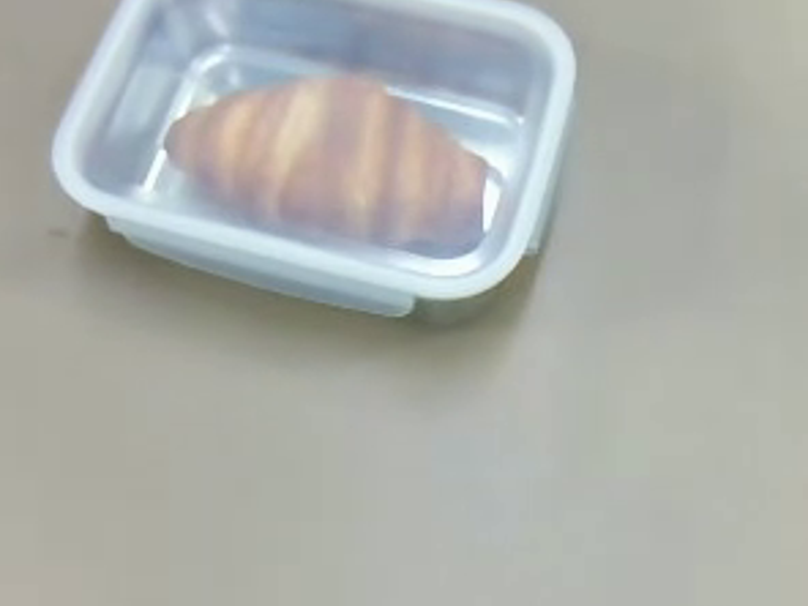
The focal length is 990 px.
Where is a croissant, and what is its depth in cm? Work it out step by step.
Position in the image: (337, 156)
Edge pixels: (172, 127), (484, 181)
Size in pixels = √((484 - 172)² + (181 - 127)²) = 317 px
True size ≈ 13.6 cm
Distance from the camera = focal length · true size / size in pixels = 990 · 13.6 / 317 = 42.5 cm
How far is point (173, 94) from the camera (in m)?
0.435
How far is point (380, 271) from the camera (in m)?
0.356
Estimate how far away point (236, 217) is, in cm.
42.0
